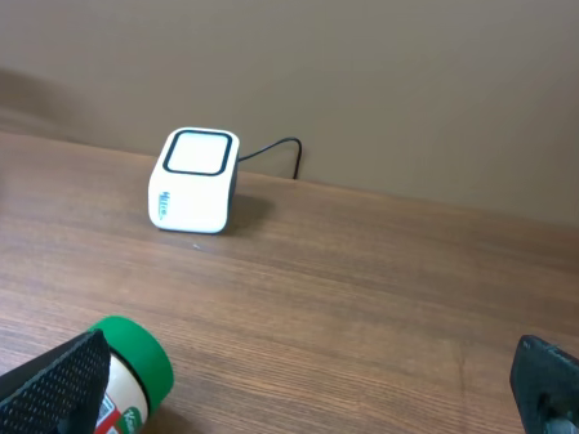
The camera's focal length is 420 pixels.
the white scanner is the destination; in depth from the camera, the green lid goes farther
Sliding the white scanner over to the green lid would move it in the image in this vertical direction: down.
